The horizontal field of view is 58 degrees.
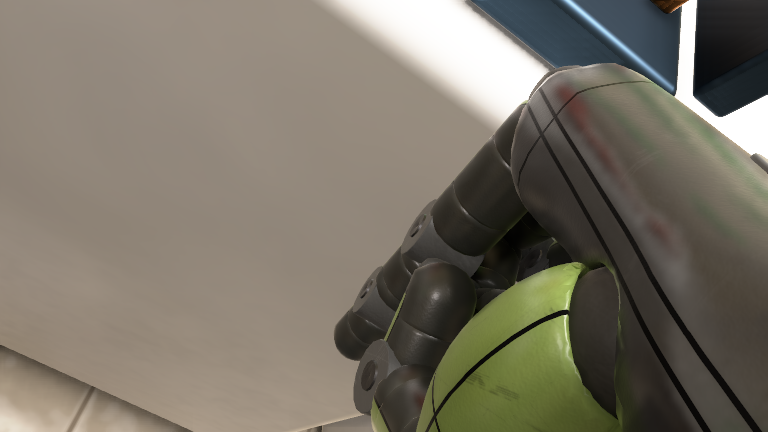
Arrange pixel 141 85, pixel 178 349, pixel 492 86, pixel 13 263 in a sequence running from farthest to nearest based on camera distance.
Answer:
pixel 178 349 → pixel 13 263 → pixel 141 85 → pixel 492 86

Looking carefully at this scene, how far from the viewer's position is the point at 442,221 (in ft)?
0.52

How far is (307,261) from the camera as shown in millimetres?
535

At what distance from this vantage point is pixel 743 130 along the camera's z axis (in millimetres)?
453

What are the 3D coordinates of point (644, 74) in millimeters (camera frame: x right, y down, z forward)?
(129, -70, 346)

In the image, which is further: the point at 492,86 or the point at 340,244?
the point at 340,244

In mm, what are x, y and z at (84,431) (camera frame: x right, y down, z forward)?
(-444, 319, 1035)

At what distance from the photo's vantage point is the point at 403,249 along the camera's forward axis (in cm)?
16.8

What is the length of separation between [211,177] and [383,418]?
0.36 metres

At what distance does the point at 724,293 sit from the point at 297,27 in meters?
0.29

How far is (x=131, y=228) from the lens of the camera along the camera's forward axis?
573 millimetres

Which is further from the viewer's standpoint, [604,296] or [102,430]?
[102,430]

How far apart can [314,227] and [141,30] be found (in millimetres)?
178

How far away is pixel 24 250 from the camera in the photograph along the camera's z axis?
677 mm

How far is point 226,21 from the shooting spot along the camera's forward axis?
0.35 m

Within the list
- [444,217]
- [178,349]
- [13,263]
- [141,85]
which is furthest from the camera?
[178,349]

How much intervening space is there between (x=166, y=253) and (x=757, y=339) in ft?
1.86

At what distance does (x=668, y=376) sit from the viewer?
79mm

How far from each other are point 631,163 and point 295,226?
0.41 m

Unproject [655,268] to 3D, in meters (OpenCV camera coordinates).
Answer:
(0.034, 0.007, 0.088)

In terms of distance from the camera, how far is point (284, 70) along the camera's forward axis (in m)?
0.37

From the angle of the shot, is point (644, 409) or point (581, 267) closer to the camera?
point (644, 409)

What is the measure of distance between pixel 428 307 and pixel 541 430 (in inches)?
2.13
